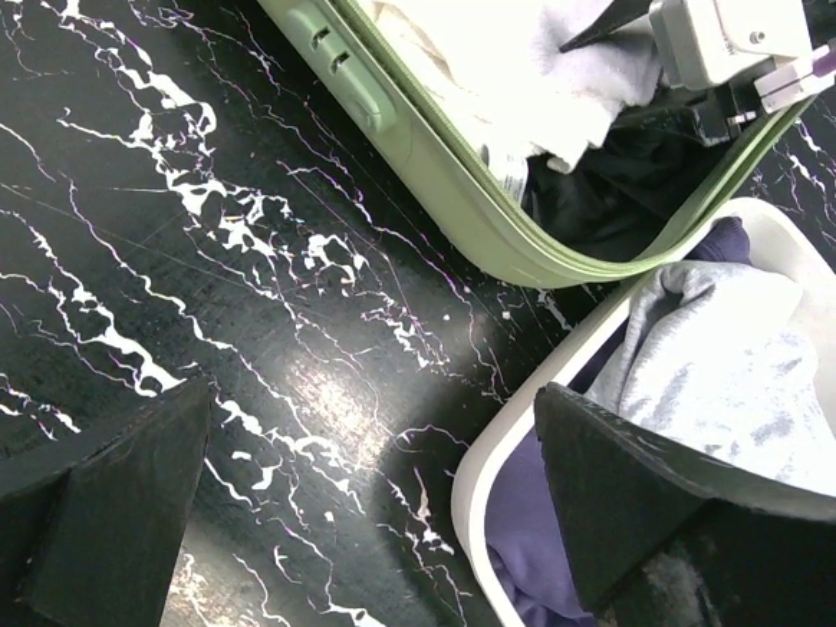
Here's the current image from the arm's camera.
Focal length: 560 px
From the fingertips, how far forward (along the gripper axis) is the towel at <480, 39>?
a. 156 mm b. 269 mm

b. 269 mm

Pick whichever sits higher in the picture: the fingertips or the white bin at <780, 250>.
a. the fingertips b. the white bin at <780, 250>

b. the white bin at <780, 250>

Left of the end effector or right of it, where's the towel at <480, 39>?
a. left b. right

b. right

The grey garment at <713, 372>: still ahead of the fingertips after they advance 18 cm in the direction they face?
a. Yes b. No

b. No

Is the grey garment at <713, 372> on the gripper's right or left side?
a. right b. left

a. right

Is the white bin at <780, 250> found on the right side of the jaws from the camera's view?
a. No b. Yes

b. Yes

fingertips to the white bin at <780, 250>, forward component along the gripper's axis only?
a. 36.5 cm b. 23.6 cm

b. 23.6 cm

